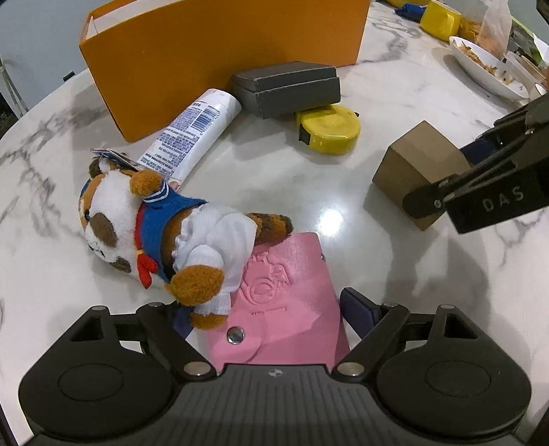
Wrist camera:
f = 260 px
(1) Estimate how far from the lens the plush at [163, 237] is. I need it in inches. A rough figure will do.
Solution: 5
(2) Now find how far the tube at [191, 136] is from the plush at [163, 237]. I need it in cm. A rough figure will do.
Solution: 9
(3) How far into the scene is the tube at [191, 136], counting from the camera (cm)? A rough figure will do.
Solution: 17
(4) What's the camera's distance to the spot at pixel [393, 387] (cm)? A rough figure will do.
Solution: 5
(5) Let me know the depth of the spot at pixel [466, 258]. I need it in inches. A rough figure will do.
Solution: 6
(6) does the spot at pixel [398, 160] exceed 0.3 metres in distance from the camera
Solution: no
